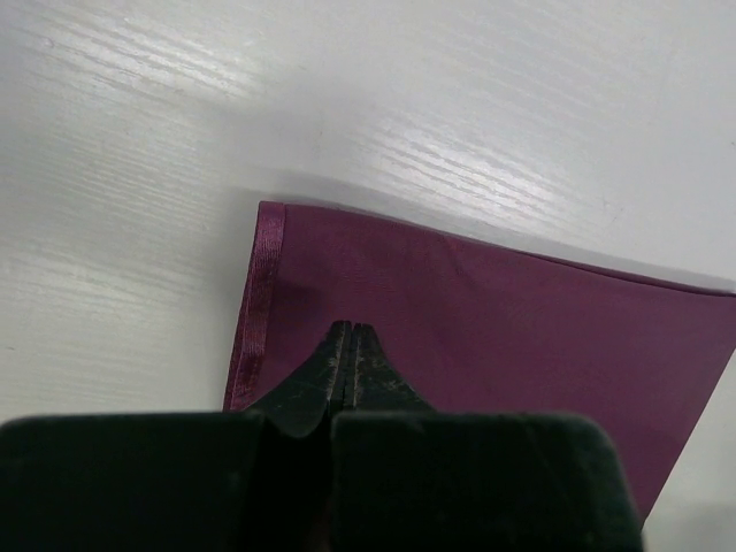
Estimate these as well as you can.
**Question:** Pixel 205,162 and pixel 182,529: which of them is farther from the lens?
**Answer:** pixel 205,162

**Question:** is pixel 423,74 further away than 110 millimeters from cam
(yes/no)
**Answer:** yes

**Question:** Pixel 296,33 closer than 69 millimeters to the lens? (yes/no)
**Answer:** no

